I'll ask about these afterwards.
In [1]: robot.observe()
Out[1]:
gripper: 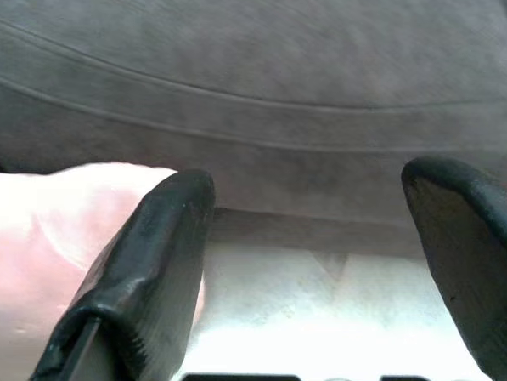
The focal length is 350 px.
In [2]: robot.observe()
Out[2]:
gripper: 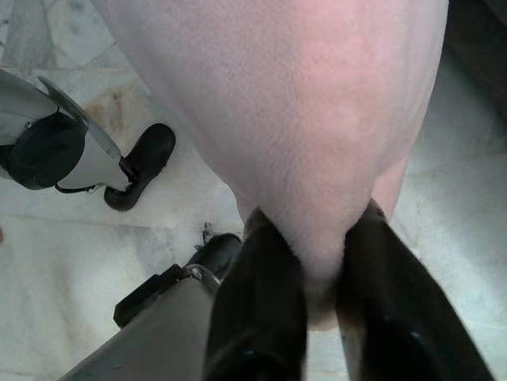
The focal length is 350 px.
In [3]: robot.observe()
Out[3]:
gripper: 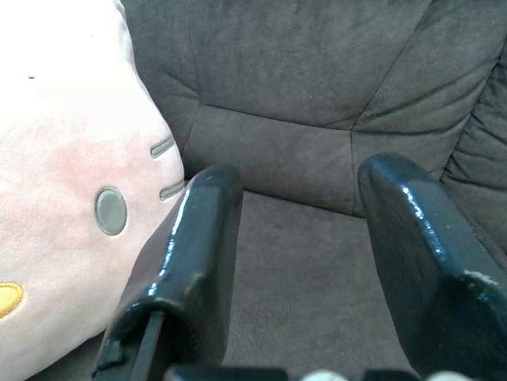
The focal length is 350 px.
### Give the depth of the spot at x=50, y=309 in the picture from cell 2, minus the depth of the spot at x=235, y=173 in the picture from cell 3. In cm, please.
61.2

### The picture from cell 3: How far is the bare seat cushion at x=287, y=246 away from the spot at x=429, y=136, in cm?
24.0

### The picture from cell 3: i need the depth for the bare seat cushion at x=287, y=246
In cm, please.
44.9

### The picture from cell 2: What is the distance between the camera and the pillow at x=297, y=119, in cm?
5.8

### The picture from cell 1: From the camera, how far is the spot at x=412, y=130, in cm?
28.7

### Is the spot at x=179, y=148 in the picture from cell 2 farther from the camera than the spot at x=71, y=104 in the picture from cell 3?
yes

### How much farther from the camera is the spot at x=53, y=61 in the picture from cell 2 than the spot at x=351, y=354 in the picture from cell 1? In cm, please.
17.4

